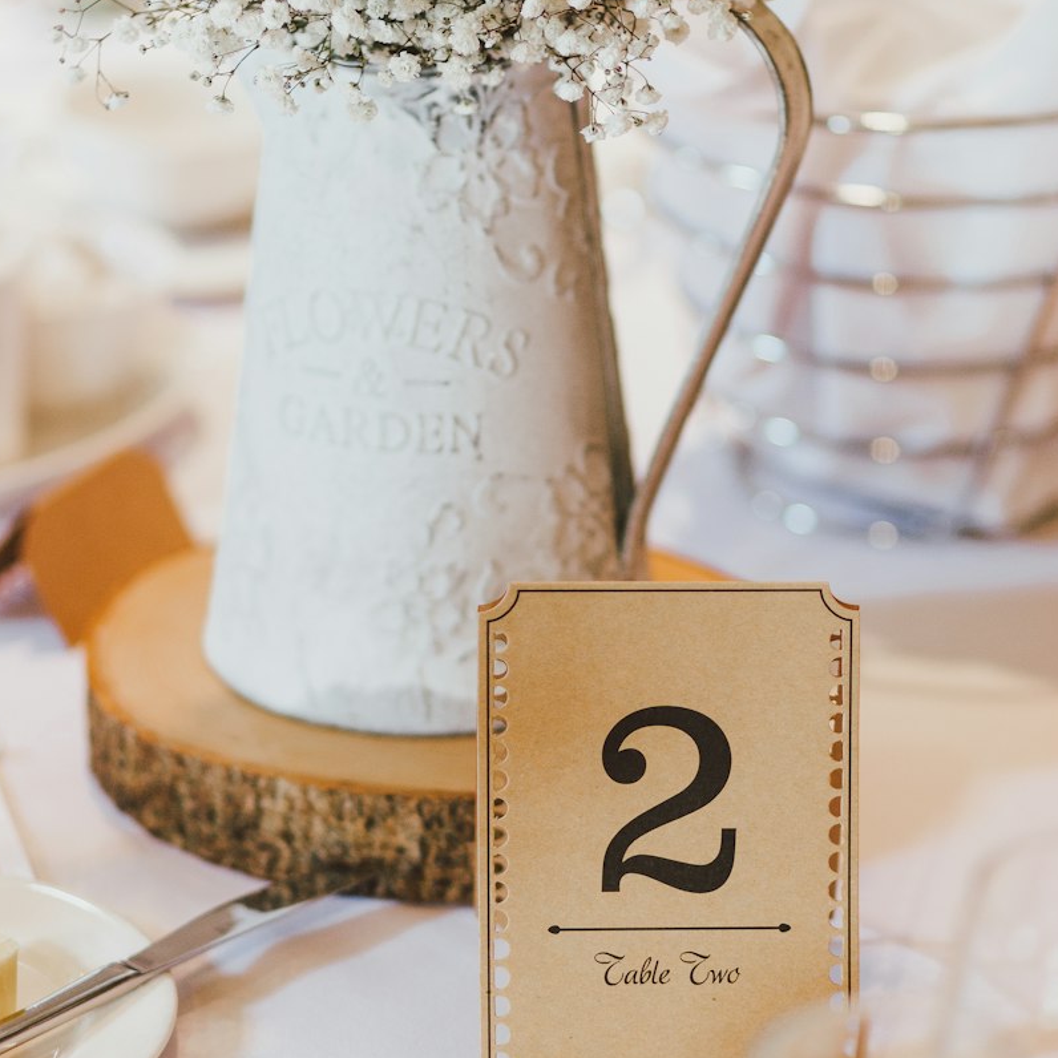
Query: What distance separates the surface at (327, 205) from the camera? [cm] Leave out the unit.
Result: 94
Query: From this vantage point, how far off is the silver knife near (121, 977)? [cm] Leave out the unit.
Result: 89
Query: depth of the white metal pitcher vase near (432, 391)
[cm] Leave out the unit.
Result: 94
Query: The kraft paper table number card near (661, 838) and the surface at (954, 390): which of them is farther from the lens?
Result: surface at (954, 390)
